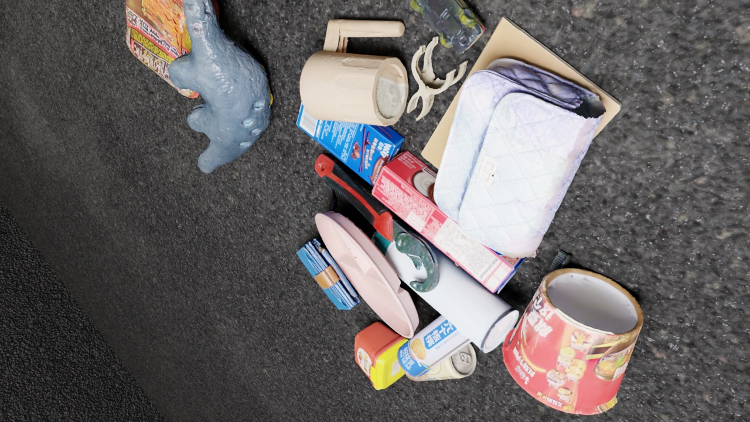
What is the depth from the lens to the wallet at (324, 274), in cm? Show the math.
Opposite edges: (305, 243), (352, 308)
Physical span across the view ≈ 13.7 cm
Span in pixels = √((352 − 305)² + (308 − 243)²) = 80 px
Focal length ≈ 540 px
Distance = focal length × physical span / span in pixels = 540 × 13.7 / 80 = 92.5 cm
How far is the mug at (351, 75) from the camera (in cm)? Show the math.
Opposite edges: (299, 78), (408, 78)
Physical span across the view ≈ 12.9 cm
Span in pixels = 408 − 299 = 109 px
Distance = focal length × physical span / span in pixels = 540 × 12.9 / 109 = 63.9 cm
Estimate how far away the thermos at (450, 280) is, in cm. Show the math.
Opposite edges: (374, 233), (507, 335)
Physical span across the view ≈ 22.4 cm
Span in pixels = √((507 − 374)² + (335 − 233)²) = 168 px
Distance = focal length × physical span / span in pixels = 540 × 22.4 / 168 = 72.0 cm
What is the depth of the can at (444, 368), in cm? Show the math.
Opposite edges: (410, 379), (474, 350)
Physical span across the view ≈ 11.0 cm
Span in pixels = √((474 − 410)² + (379 − 350)²) = 70 px
Distance = focal length × physical span / span in pixels = 540 × 11.0 / 70 = 84.9 cm
